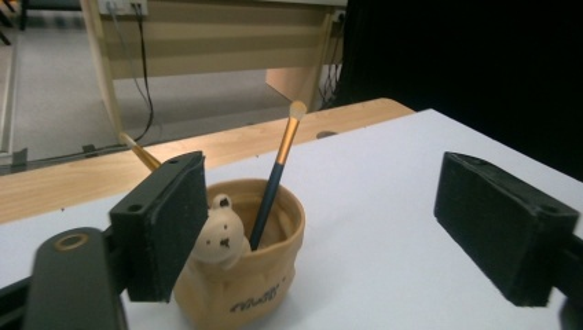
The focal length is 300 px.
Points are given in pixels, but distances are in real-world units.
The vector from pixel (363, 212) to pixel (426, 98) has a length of 113.1 cm.
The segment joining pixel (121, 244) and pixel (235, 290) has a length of 11.7 cm.
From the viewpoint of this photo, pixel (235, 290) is 17.0 cm away.
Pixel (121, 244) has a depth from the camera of 6.6 cm.
